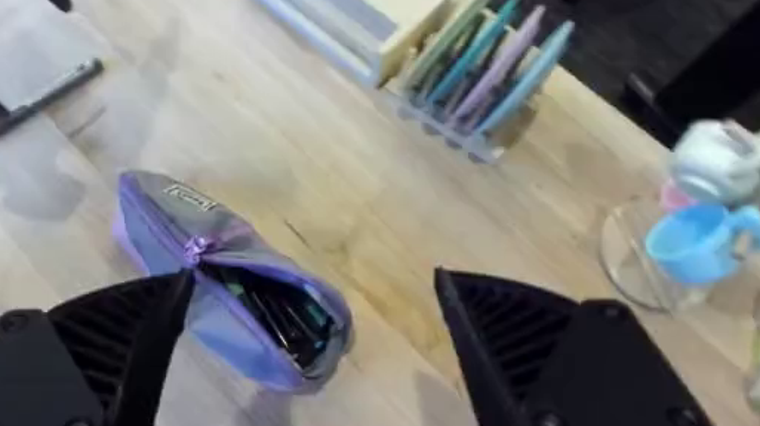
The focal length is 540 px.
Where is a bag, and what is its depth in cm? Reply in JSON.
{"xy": [264, 343], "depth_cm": 35.8}
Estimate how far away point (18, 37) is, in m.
0.538
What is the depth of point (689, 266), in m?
0.371
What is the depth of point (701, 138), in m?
0.364
